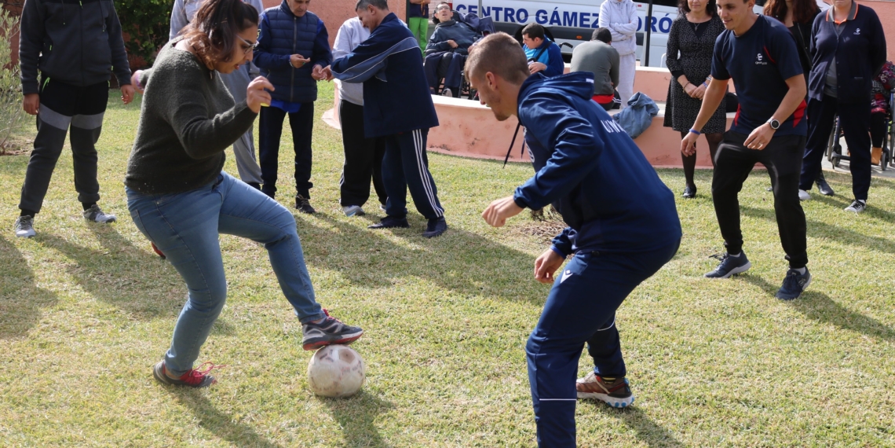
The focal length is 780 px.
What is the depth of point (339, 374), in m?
3.66
